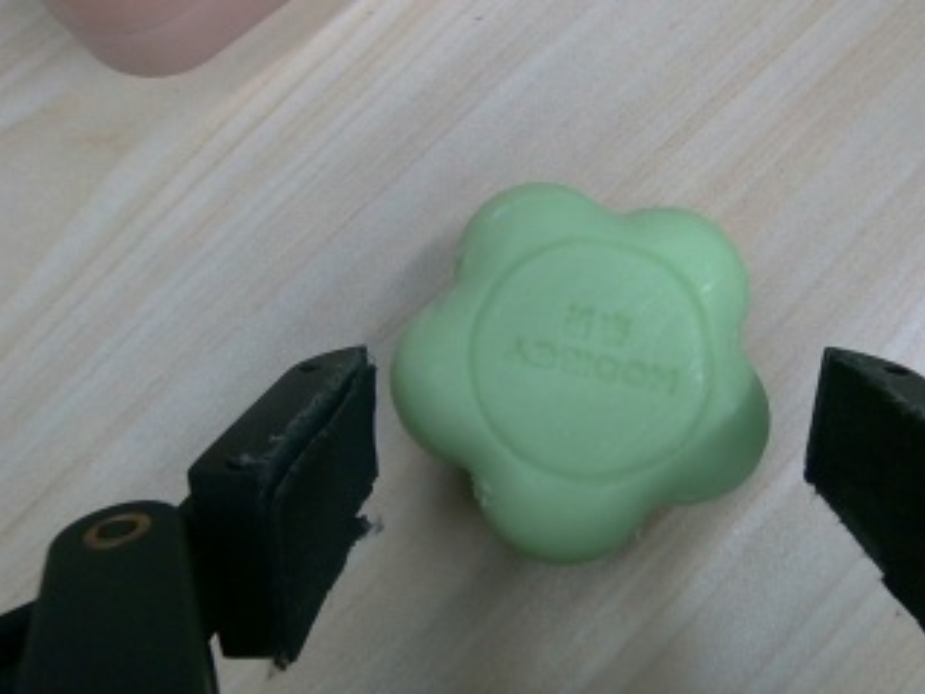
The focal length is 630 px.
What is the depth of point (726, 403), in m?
0.099
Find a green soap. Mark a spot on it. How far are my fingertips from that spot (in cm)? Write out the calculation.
Where the fingertips would meet: at (591, 389), depth ≈ 11.4 cm
Green soap: at (582, 386), depth ≈ 9.8 cm
Ahead = object depth − fingertip depth = 9.8 − 11.4 = -1.6 cm
Right of the fingertips ≈ -0.3 cm
Down from the fingertips ≈ -0.1 cm
Straight-line distance = √(ahead² + right² + down²) = √((-1.6)² + (-0.3)² + (-0.1)²) = 1.6 cm
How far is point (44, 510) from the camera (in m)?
0.129
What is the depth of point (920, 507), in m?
0.074
